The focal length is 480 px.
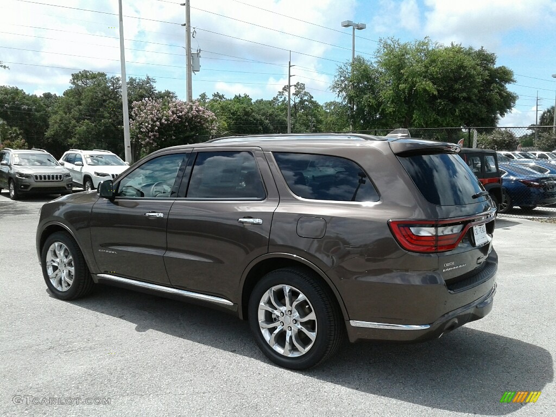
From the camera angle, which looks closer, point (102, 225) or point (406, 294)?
point (406, 294)

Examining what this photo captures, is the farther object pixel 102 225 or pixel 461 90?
pixel 461 90

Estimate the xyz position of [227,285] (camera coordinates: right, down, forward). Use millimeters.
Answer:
(-411, 629, 3920)

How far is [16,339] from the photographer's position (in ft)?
13.6

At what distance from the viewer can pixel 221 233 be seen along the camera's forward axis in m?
3.89

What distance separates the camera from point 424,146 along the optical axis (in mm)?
3510

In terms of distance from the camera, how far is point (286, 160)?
3846 millimetres

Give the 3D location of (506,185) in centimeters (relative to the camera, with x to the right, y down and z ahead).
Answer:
(650, -64, 1364)

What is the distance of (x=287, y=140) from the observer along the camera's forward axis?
13.1ft

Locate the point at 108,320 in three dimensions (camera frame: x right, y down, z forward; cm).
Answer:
(-166, 110, 468)

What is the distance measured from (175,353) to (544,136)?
5704 centimetres

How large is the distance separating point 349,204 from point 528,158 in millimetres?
29986

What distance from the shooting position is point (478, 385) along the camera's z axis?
3.40 meters

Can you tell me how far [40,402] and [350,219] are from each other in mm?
2380

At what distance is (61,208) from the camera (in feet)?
17.1

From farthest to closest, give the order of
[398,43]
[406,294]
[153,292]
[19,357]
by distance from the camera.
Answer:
[398,43], [153,292], [19,357], [406,294]

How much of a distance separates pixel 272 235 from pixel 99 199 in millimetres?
2297

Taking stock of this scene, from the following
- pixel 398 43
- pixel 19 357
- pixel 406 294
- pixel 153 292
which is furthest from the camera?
pixel 398 43

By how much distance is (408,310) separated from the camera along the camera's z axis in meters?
3.14

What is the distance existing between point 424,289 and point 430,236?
344 millimetres

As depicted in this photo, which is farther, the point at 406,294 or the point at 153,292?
the point at 153,292

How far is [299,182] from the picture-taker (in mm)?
3711

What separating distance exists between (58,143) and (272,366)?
6863 centimetres
